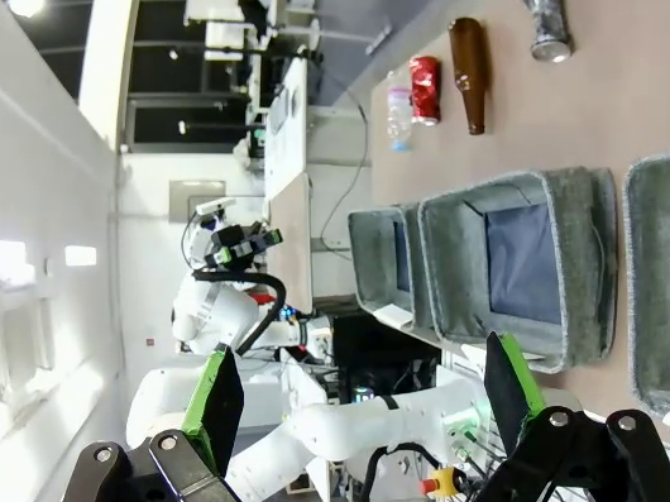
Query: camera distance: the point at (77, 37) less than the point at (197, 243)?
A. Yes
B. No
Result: B.
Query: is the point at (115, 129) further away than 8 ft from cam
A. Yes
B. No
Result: A.
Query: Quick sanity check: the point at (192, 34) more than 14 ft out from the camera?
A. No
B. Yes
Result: B.
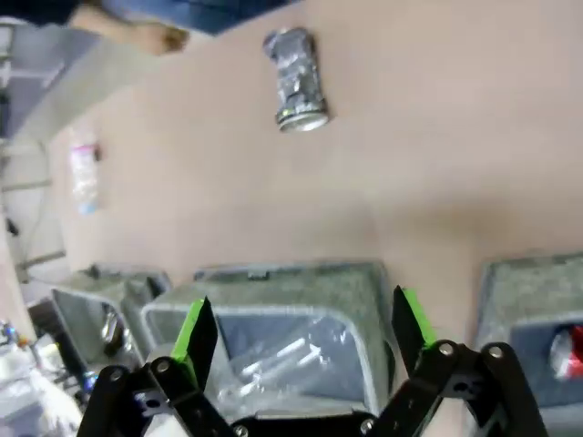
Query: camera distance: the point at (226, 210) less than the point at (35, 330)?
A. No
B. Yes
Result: B.
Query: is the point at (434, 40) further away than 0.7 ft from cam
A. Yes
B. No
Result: A.
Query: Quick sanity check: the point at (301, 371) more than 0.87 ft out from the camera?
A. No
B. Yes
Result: B.
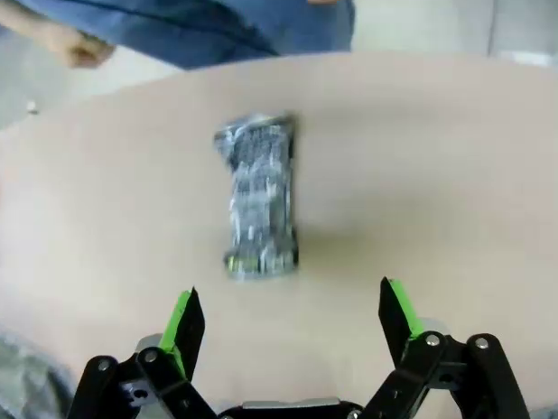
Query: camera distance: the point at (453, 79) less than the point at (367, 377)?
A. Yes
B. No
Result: A.
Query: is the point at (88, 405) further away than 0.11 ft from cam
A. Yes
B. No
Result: A.
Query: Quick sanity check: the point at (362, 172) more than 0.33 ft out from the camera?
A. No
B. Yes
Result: B.
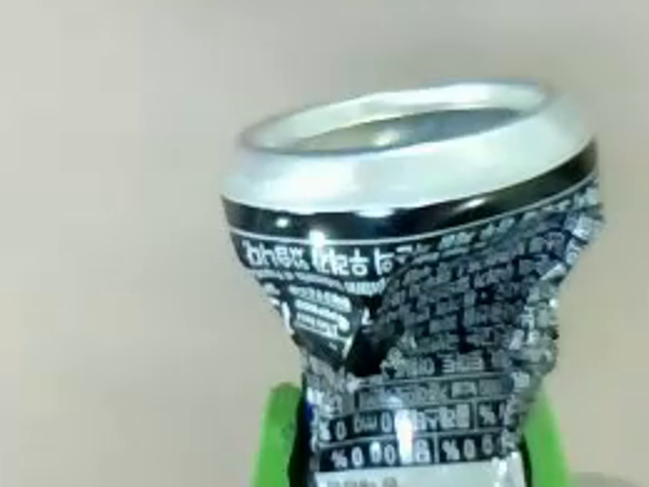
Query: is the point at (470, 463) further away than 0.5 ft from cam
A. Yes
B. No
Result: B.
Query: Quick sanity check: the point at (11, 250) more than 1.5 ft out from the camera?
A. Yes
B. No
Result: B.
